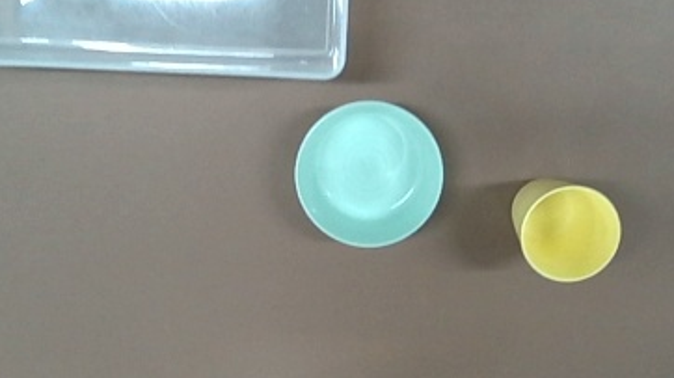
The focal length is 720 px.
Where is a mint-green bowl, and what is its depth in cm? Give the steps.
Location: (371, 175)
Endpoints: (295, 175), (444, 175)
Size in pixels = 444 − 295 = 149 px
Physical size ≈ 12.3 cm
Depth = focal length × physical size ÷ size in pixels = 720 × 12.3 ÷ 149 = 59.4 cm
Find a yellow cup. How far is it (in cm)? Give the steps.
Location: (565, 231)
Endpoints: (514, 230), (622, 230)
Size in pixels = 622 − 514 = 108 px
Physical size ≈ 8.3 cm
Depth = focal length × physical size ÷ size in pixels = 720 × 8.3 ÷ 108 = 55.3 cm
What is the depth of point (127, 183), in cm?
62.6
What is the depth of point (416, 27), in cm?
60.4
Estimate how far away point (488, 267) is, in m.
0.645
